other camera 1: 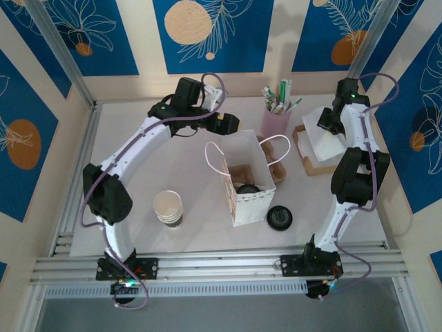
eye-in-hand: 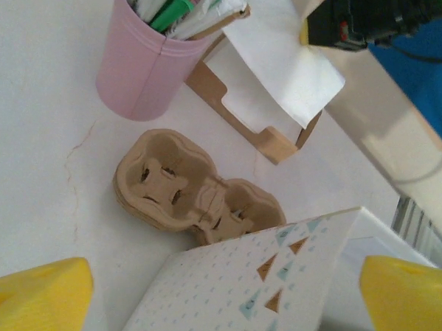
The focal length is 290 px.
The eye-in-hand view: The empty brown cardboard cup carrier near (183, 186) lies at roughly 37 centimeters from the camera.
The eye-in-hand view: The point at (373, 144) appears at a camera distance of 64 centimeters.
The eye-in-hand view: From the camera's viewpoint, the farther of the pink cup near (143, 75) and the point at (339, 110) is the point at (339, 110).
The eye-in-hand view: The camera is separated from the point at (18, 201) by 30 centimeters.
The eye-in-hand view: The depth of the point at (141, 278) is 33 centimeters.
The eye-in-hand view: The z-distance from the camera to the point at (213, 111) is 47 centimeters.
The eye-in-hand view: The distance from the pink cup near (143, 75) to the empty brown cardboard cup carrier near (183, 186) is 14 centimeters.
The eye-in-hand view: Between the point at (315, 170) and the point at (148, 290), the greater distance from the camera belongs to the point at (315, 170).
